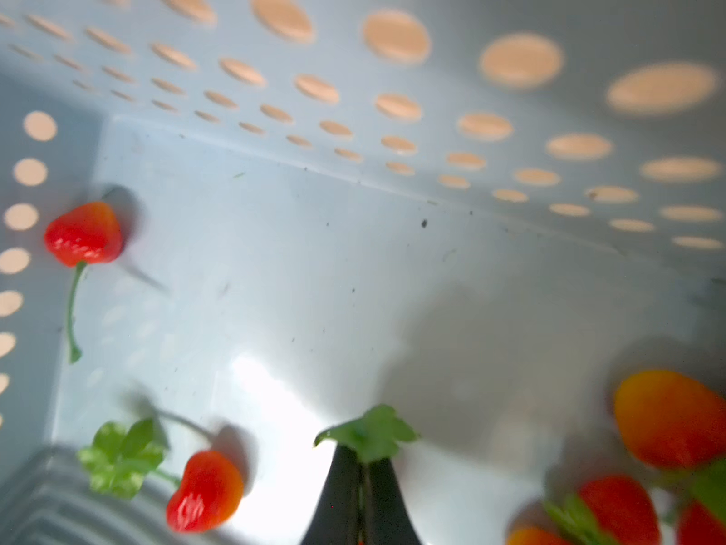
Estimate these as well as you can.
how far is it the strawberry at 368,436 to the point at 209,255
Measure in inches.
3.2 inches.
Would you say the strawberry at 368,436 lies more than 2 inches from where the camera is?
Yes.
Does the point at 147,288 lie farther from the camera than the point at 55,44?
Yes.
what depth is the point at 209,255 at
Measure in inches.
4.5 inches.
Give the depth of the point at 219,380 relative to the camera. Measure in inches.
4.5 inches.
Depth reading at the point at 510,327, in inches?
4.1 inches.
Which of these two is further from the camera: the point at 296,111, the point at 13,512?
The point at 13,512.
